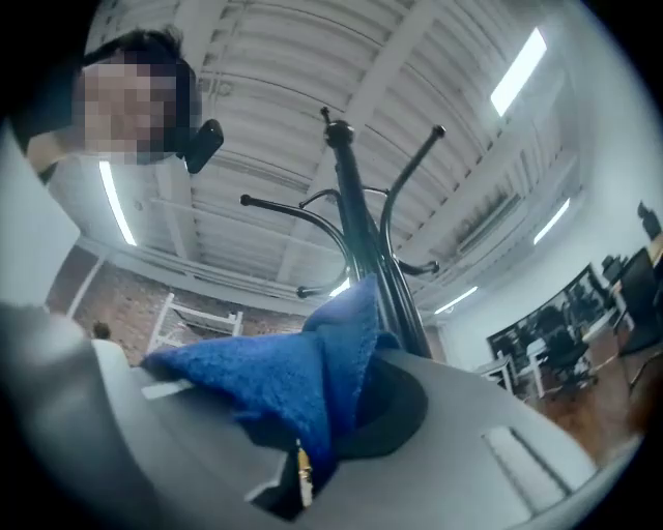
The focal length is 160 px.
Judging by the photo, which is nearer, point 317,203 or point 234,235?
point 317,203

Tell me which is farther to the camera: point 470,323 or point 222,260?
point 470,323

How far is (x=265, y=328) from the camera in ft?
7.745

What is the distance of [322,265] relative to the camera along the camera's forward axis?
2745 mm

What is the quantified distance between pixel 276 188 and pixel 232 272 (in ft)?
4.662

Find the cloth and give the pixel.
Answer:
[300,377]

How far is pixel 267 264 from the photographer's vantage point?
2620 mm

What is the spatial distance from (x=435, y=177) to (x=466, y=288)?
3.486 m

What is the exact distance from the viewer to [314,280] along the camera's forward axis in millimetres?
3057

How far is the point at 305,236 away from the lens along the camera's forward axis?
1.902 metres

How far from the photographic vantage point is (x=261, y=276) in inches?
112.84

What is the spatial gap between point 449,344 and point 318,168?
17.683ft

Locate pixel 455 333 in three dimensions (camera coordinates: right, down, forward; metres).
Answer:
(3.460, 2.112, 3.614)

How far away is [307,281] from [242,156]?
2340 millimetres

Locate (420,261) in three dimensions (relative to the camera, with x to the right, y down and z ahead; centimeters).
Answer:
(164.4, 1.3, 281.5)

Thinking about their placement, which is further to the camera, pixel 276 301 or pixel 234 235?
pixel 276 301

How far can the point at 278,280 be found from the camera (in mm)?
2531

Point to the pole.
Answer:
(357, 222)

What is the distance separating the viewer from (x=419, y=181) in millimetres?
1672
